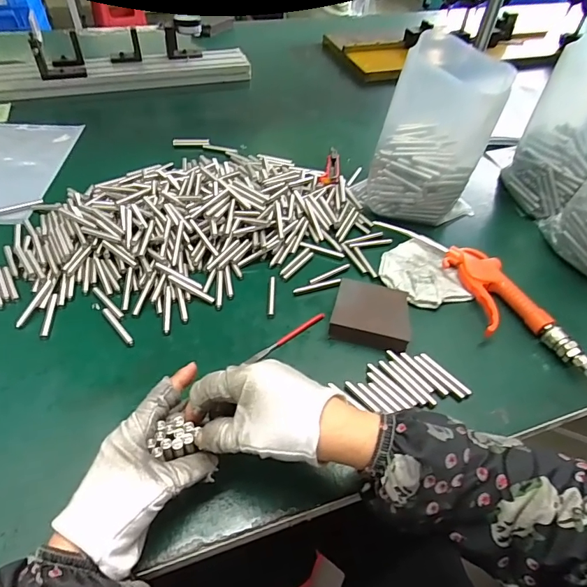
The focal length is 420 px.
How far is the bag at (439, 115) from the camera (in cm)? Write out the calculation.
Opposite edges: (468, 43), (403, 221)
Physical size ≈ 23.7 cm
Size in pixels = sqrt((468 - 403)^2 + (221 - 43)^2) = 189 px
Depth = focal length * physical size / size in pixels = 420 * 23.7 / 189 = 52.7 cm
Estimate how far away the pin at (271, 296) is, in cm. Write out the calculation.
Opposite edges: (273, 276), (270, 317)
Physical size ≈ 4.7 cm
Size in pixels = sqrt((273 - 270)^2 + (317 - 276)^2) = 41 px
Depth = focal length * physical size / size in pixels = 420 * 4.7 / 41 = 48.1 cm
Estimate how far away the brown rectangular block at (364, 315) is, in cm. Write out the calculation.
Opposite edges: (332, 309), (410, 326)
Physical size ≈ 8.5 cm
Size in pixels = sqrt((410 - 332)^2 + (326 - 309)^2) = 80 px
Depth = focal length * physical size / size in pixels = 420 * 8.5 / 80 = 44.6 cm
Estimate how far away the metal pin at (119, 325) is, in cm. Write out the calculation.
Opposite edges: (103, 308), (132, 346)
Physical size ≈ 5.0 cm
Size in pixels = sqrt((132 - 103)^2 + (346 - 308)^2) = 48 px
Depth = focal length * physical size / size in pixels = 420 * 5.0 / 48 = 43.8 cm
